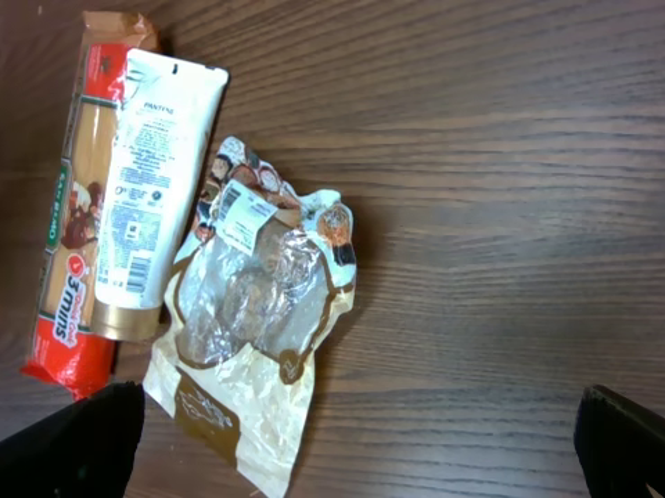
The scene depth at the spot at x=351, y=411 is 30.5cm.
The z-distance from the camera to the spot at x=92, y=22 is 36.4cm.
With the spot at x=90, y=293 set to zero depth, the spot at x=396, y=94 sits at -8.4cm.
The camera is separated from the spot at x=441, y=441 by 27.9cm.
